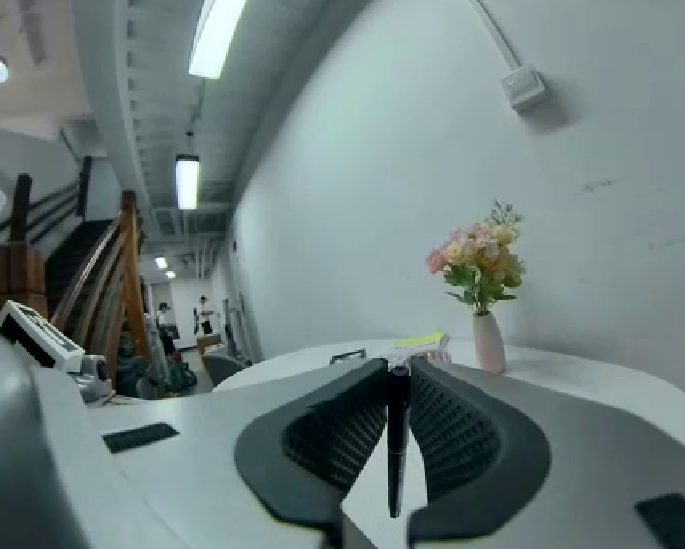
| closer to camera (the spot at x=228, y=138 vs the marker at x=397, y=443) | The marker at x=397, y=443 |
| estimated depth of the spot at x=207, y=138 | 2.19 m |
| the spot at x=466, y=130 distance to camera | 0.52 m |
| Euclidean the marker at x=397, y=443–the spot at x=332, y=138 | 1.20 m |
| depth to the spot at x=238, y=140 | 2.32 m |
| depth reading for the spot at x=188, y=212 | 3.66 m |
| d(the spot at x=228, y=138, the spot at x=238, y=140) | 0.10 m |
